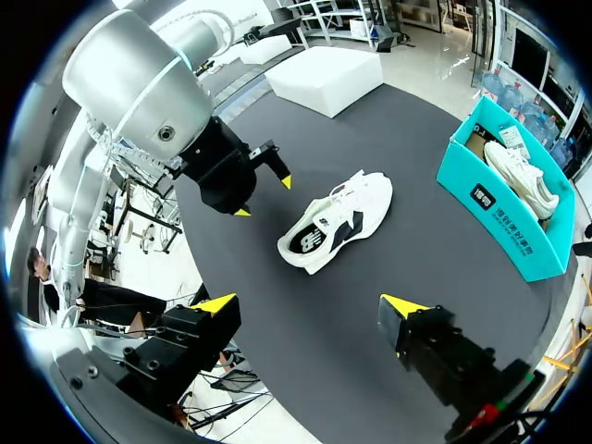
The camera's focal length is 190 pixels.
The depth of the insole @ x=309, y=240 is 17 inches.
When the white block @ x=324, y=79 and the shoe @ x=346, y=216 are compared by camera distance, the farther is the white block.
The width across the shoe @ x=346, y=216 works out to 4 inches.
